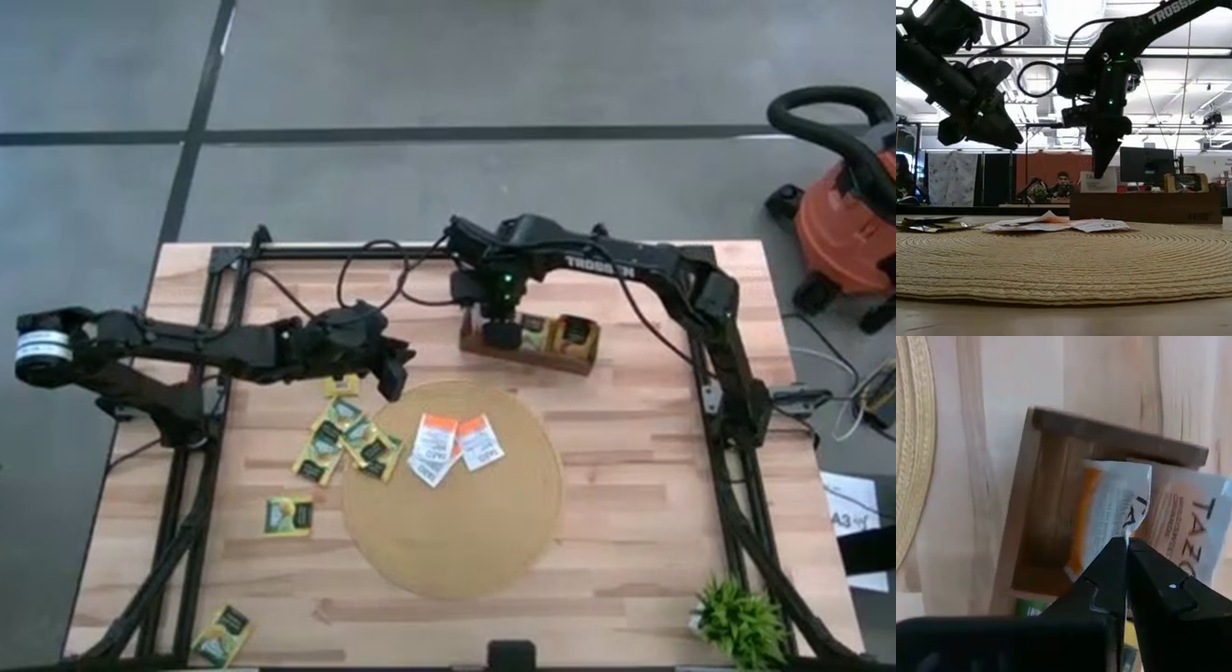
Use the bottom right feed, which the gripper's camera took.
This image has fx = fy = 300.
Q1. How far from the camera would you say the white-and-orange tea sachet at <1106, 513> is?
A. 10.5 inches
B. 5.1 inches
C. 7.3 inches
A1. B.

Q2. How much distance separates the camera from the spot at <1044, 414>?
A. 1.7 inches
B. 5.0 inches
C. 2.9 inches
D. 8.6 inches
A2. B.

Q3. What's the camera's distance to the spot at <962, 609>?
A. 7.8 inches
B. 11.3 inches
A3. A.

Q4. what's the real distance the spot at <947, 588> to the white-and-orange tea sachet at <1106, 513>
A. 4.7 inches
B. 2.5 inches
C. 1.4 inches
A4. A.

Q5. The spot at <1044, 414> and the spot at <1163, 494>: distance?
A. 0.4 inches
B. 2.3 inches
C. 0.7 inches
D. 1.2 inches
A5. B.

Q6. Report the depth value at the spot at <947, 588>.
A. 45.5 inches
B. 13.9 inches
C. 7.7 inches
D. 25.1 inches
A6. C.

Q7. Which sits closer to the camera, the spot at <955, 470> or the spot at <1188, 468>, in this frame?
A. the spot at <955, 470>
B. the spot at <1188, 468>
A7. B.

